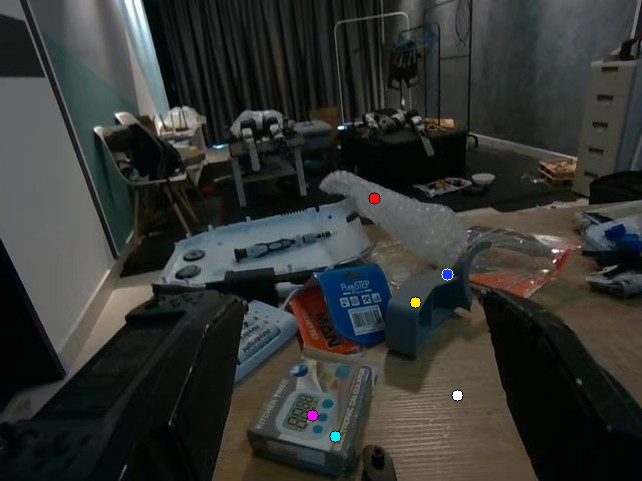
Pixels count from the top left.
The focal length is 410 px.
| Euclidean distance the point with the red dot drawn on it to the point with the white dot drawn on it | 25.2 cm. |
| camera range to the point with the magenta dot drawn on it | 29.0 cm. |
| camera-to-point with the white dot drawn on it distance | 32.4 cm. |
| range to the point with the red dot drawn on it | 50.1 cm. |
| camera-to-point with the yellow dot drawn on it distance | 36.7 cm. |
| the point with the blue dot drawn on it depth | 41.6 cm. |
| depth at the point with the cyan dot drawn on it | 26.9 cm. |
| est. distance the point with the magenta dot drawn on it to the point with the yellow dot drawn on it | 13.7 cm. |
